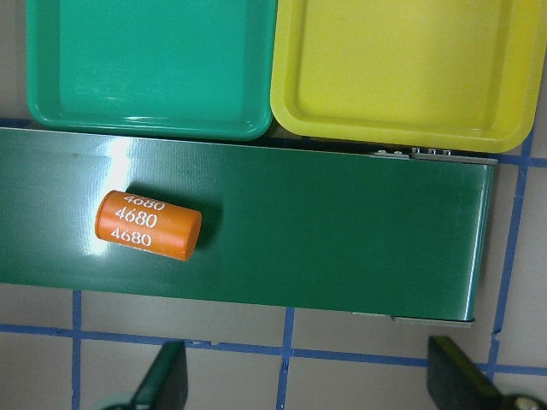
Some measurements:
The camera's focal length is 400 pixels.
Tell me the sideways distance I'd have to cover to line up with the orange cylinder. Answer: 135 millimeters to the left.
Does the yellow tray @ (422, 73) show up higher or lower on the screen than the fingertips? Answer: Higher.
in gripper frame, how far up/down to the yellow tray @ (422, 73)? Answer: 167 millimeters up.
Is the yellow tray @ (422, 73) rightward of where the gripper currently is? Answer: Yep.
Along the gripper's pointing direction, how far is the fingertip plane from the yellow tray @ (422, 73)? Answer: 277 millimeters.
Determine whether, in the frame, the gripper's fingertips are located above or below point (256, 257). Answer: Below.
